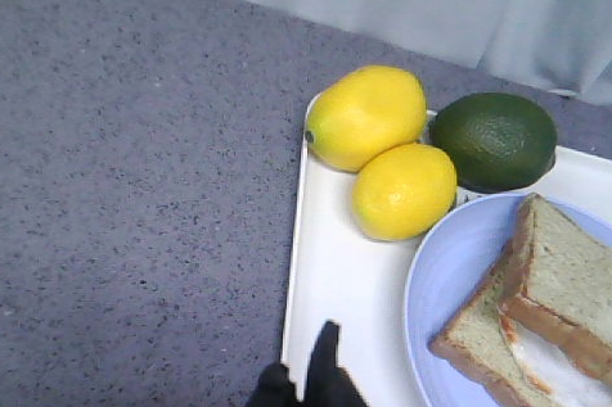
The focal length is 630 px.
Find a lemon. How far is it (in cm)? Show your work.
Position in the image: (372, 111)
Endpoints: (309, 145), (421, 85)
Span in the image = √((421 - 309)² + (145 - 85)²) = 127 px
True span ≈ 8.3 cm
Distance from the camera = focal length · true span / span in the image = 630 · 8.3 / 127 = 41.2 cm
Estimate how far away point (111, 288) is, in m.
0.363
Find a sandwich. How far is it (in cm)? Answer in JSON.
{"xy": [575, 344], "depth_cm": 35.4}
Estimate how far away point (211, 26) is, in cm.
46.1
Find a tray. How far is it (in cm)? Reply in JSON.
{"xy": [346, 277], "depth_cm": 41.0}
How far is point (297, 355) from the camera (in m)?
0.377
